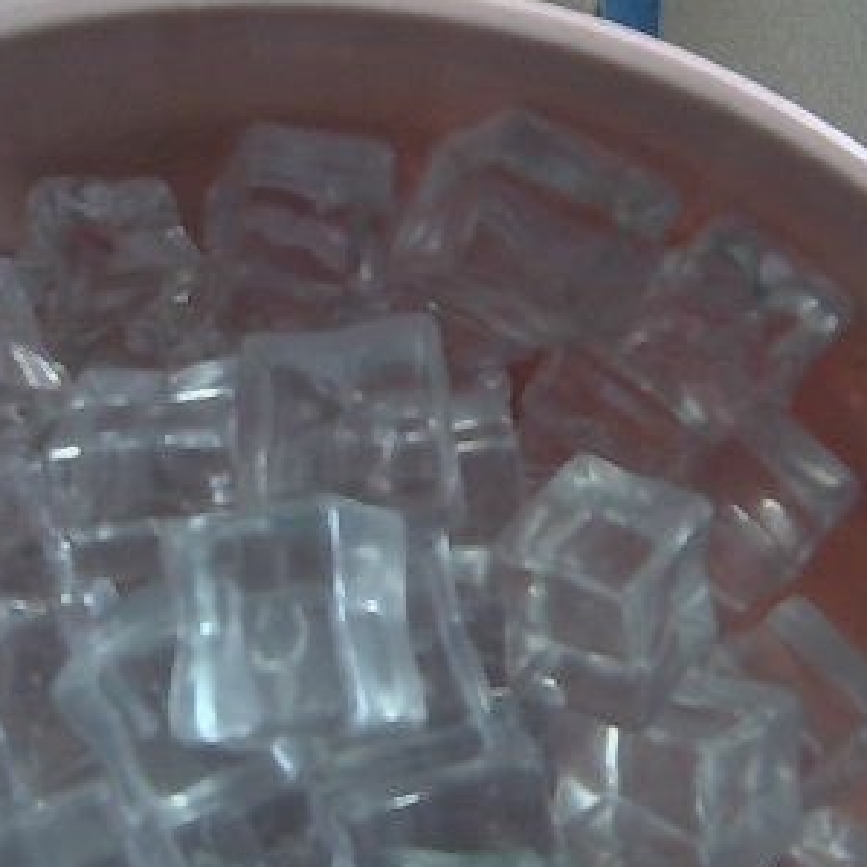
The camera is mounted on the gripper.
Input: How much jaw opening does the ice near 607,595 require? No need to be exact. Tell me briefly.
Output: The ice near 607,595 has a width of 1 inch.
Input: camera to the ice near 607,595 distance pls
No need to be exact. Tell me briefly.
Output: The estimated depth of the ice near 607,595 from the camera is 6 inches.
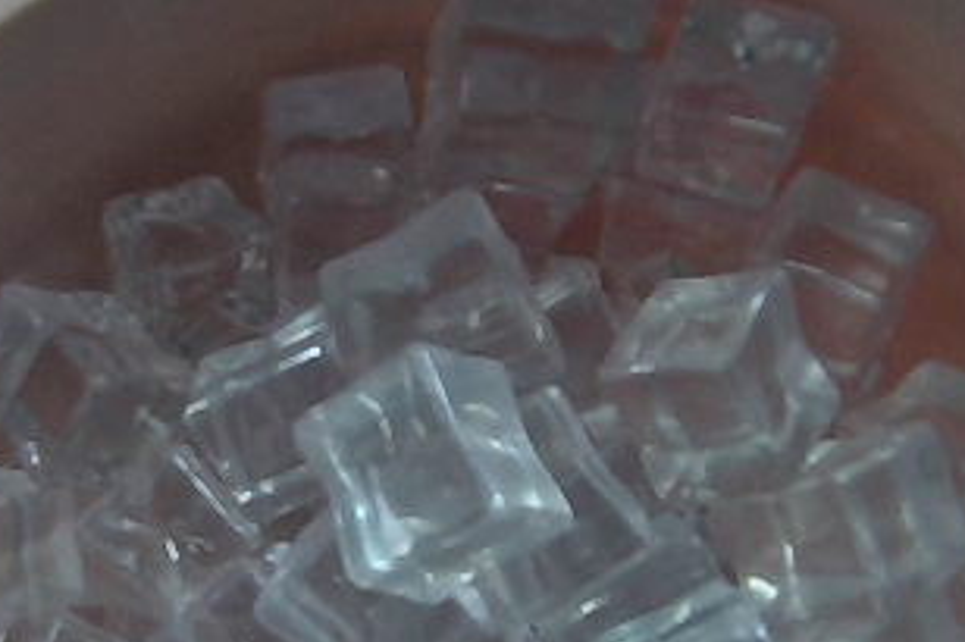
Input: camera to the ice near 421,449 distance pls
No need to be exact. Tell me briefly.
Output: The estimated depth of the ice near 421,449 from the camera is 7 inches.
